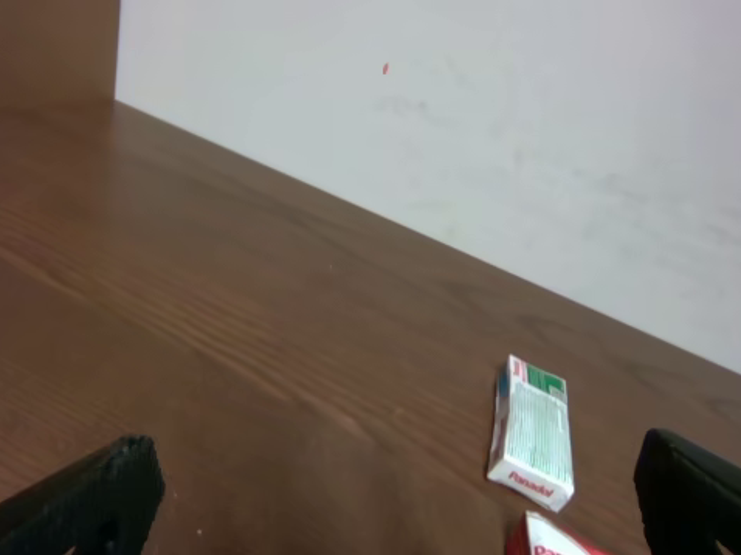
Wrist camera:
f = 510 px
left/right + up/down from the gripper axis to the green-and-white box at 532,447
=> right: 3.7 in; down: 6.6 in
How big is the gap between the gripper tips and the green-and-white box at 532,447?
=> approx 10.2 in
